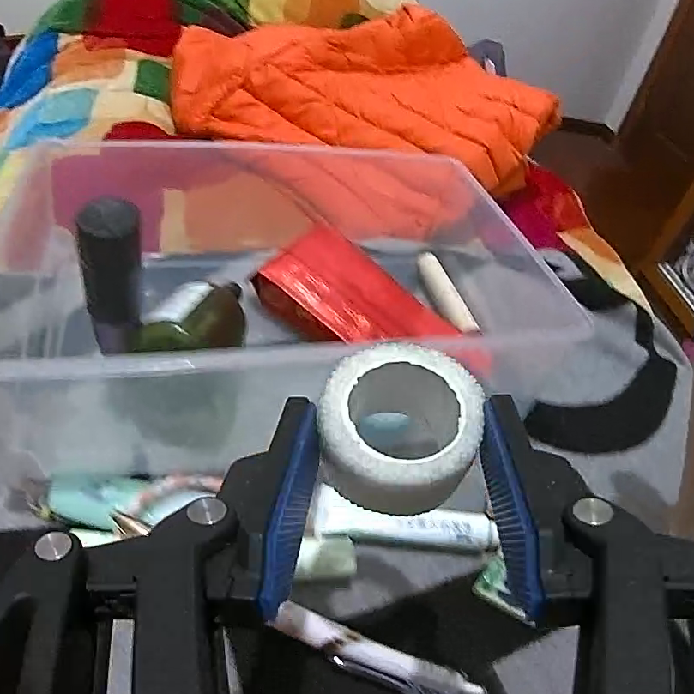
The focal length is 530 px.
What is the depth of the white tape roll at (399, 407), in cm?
12.5
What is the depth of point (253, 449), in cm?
20.0
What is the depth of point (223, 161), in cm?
27.4
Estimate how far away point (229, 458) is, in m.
0.198
